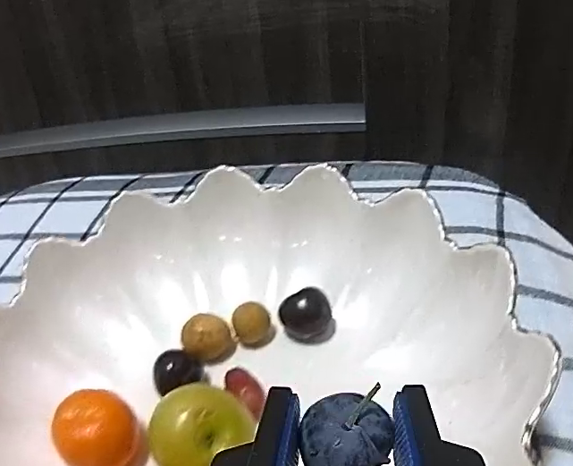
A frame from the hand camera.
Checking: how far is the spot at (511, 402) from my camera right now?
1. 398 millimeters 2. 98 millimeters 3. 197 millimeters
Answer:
3
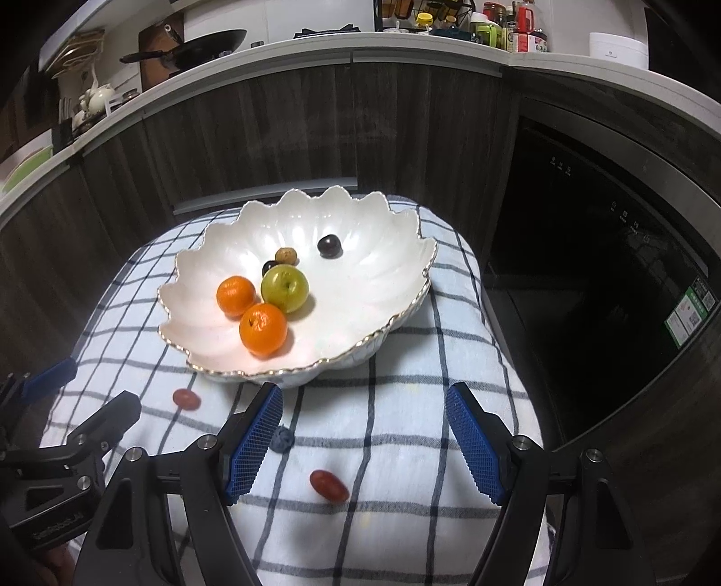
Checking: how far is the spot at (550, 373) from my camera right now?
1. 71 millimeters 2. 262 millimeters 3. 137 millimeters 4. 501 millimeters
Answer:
4
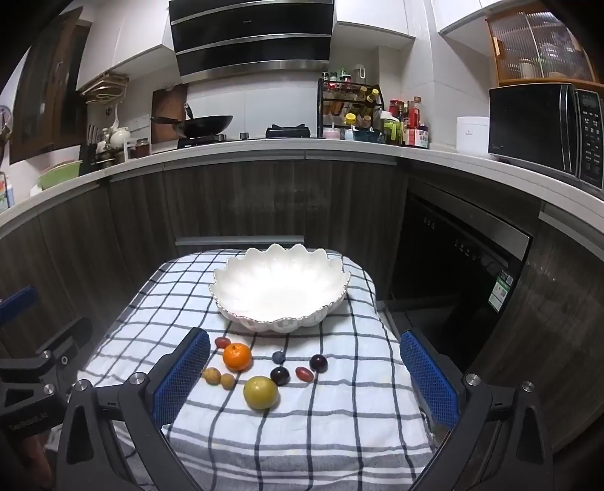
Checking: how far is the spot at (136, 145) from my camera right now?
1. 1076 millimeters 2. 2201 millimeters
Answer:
1
